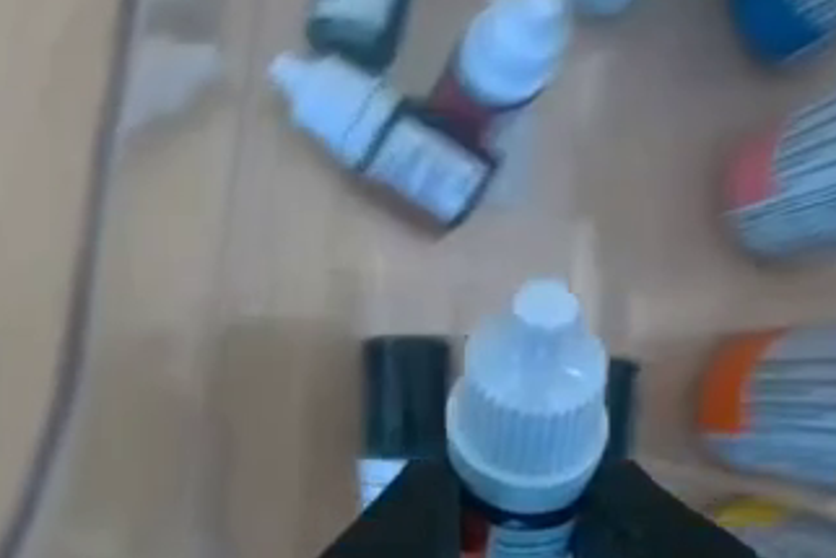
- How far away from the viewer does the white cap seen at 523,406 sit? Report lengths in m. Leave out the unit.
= 0.086
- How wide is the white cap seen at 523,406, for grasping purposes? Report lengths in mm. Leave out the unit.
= 16
